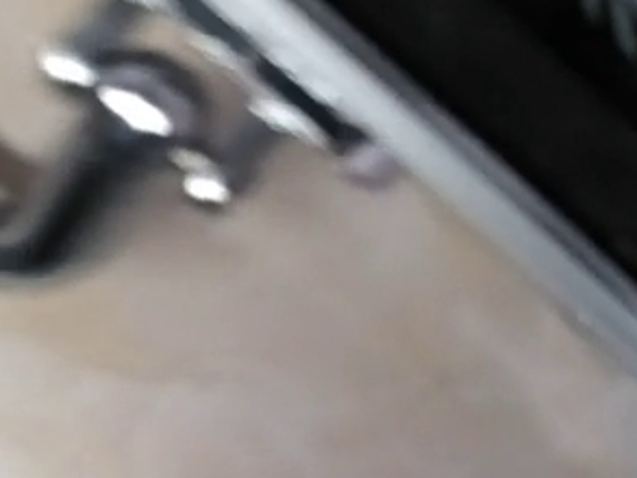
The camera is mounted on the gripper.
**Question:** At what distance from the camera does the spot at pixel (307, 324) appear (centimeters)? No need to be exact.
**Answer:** 12 centimeters

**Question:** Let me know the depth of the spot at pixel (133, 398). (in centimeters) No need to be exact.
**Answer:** 12 centimeters

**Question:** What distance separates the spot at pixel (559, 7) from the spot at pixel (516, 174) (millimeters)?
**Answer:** 14 millimeters

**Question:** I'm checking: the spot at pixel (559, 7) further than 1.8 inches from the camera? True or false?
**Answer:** True

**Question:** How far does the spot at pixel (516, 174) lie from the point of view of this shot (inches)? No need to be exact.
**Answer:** 3 inches

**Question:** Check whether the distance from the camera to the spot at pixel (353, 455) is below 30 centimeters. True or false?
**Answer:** True

